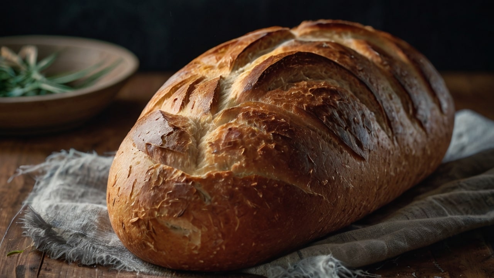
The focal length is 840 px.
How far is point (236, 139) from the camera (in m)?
0.537
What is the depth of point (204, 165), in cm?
53.3
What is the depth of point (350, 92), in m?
0.601
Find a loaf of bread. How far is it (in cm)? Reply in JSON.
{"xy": [275, 144], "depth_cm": 53.8}
